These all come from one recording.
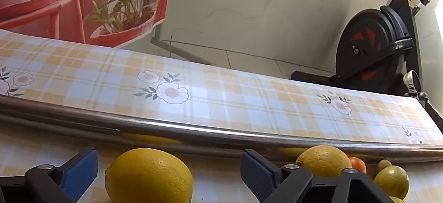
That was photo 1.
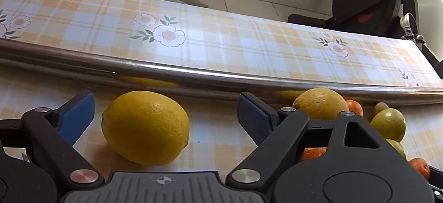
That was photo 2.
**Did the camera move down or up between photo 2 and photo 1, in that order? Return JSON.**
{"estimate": "up"}

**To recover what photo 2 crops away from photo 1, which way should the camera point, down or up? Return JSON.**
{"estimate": "up"}

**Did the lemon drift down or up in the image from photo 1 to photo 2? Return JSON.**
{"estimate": "up"}

